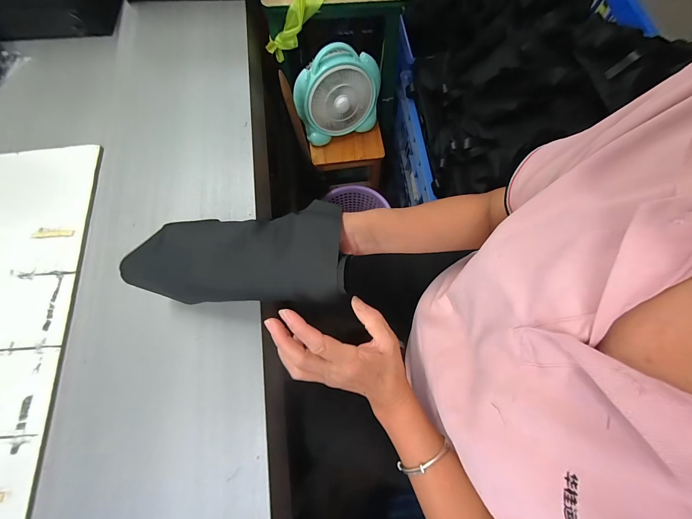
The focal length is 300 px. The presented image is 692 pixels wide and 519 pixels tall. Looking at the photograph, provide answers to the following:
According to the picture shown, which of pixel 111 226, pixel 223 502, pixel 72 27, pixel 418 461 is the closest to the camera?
pixel 418 461

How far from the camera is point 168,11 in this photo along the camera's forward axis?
65.8 centimetres

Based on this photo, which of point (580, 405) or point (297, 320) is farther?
point (297, 320)

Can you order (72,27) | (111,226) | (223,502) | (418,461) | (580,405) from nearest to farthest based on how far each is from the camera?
1. (580,405)
2. (418,461)
3. (223,502)
4. (111,226)
5. (72,27)

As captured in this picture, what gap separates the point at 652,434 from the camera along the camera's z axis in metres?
0.137

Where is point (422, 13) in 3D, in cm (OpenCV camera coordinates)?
(27.2, -87.1, 104.9)

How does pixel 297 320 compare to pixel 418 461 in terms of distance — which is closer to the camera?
pixel 297 320

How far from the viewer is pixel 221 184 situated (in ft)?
1.747

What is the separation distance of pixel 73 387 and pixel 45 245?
23.9 centimetres

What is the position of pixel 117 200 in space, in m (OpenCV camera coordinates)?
(-0.397, -0.103, 0.515)

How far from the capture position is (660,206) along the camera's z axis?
15.3cm

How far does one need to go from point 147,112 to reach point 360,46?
1.271 m

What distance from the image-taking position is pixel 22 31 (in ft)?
2.020

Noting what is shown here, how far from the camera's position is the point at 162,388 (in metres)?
0.425

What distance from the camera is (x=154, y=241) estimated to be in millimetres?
388

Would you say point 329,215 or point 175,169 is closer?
point 329,215

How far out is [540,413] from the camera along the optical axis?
20.7 cm

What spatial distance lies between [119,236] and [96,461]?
0.324 m

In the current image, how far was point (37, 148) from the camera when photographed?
0.559 m

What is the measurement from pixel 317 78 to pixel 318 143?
0.609 ft

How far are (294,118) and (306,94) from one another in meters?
0.076

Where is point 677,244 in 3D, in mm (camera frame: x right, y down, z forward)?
(165, -7, 148)

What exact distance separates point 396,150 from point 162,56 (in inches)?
30.26
